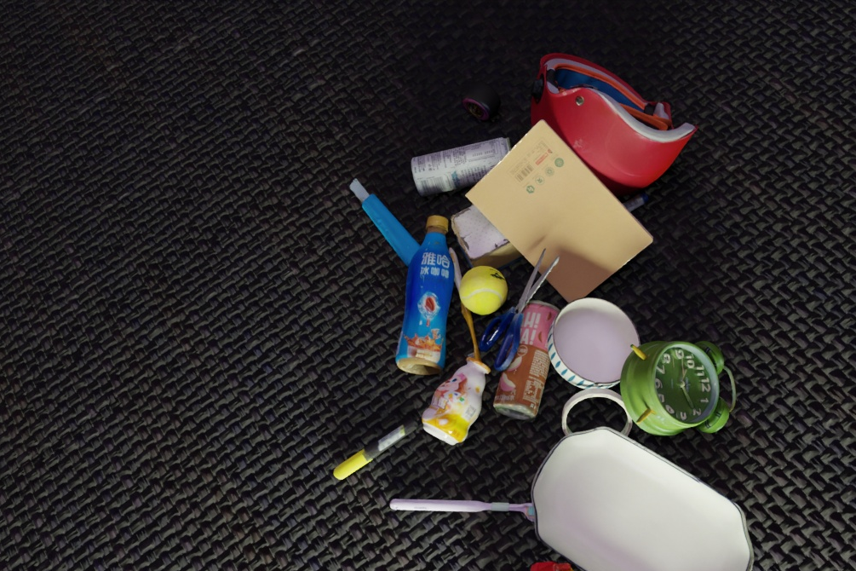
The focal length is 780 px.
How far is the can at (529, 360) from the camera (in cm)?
100.6
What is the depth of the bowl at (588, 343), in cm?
98.8
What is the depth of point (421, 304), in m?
1.024
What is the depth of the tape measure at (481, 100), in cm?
117.1
